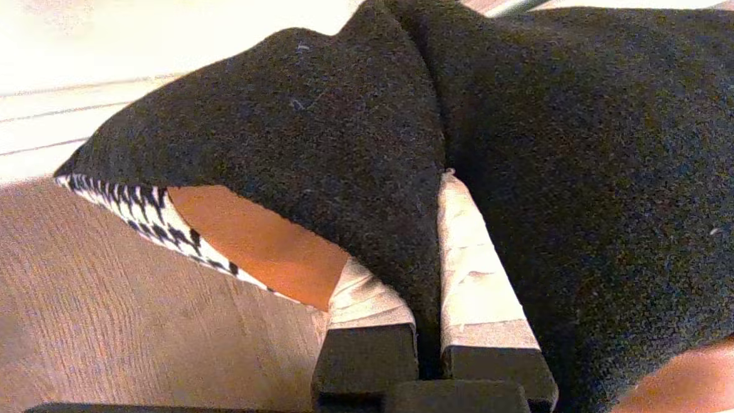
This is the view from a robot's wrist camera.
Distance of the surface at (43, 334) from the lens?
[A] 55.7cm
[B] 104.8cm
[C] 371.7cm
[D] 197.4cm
A
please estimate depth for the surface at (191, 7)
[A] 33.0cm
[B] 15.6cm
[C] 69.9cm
C
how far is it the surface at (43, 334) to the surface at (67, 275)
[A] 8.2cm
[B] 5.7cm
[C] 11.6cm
A
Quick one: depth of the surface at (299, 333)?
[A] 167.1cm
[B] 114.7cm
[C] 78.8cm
C
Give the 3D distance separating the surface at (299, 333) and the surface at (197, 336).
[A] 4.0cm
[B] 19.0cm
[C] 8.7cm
B
